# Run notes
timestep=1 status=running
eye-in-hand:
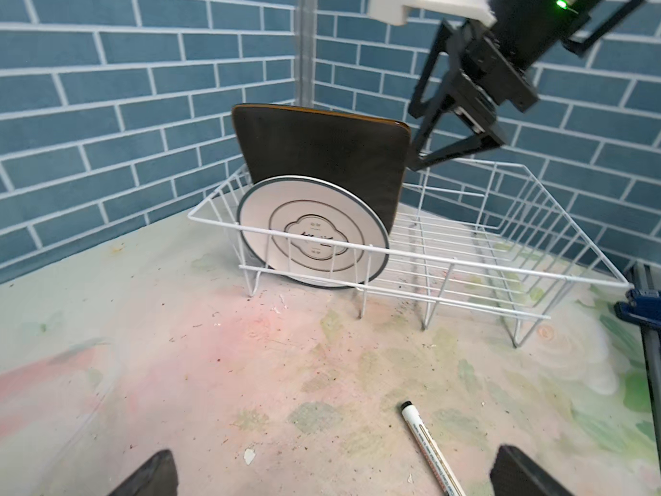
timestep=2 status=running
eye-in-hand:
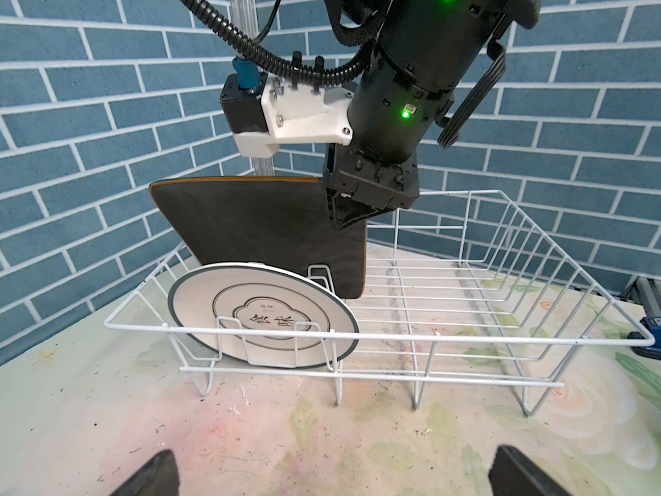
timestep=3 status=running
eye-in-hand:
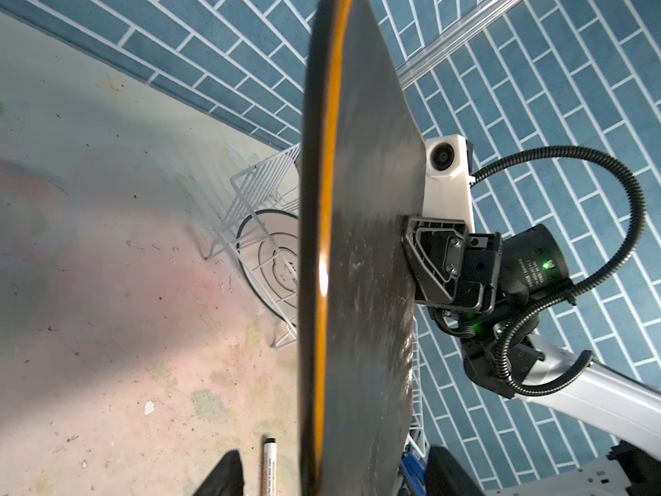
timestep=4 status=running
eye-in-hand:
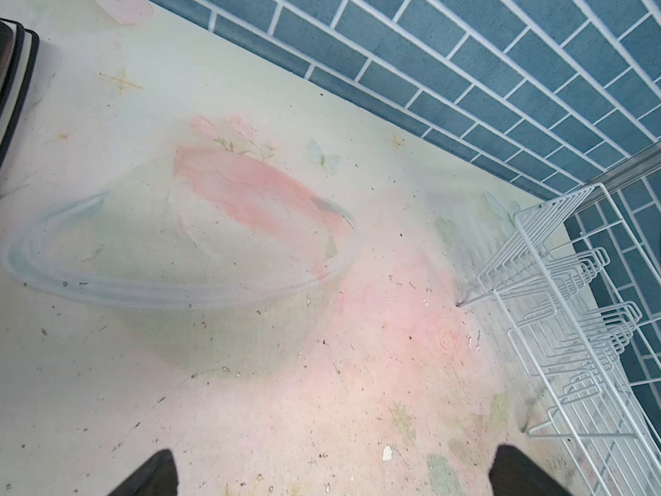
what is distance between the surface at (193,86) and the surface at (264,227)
15.2 cm
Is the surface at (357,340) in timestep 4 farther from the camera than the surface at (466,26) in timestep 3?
No
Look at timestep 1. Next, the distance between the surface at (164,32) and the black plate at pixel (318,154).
34.6 cm
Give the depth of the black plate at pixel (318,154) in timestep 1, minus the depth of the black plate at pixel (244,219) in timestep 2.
6.7 cm
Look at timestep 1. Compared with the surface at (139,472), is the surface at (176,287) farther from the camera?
Yes
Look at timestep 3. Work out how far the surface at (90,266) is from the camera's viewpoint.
30.3 cm
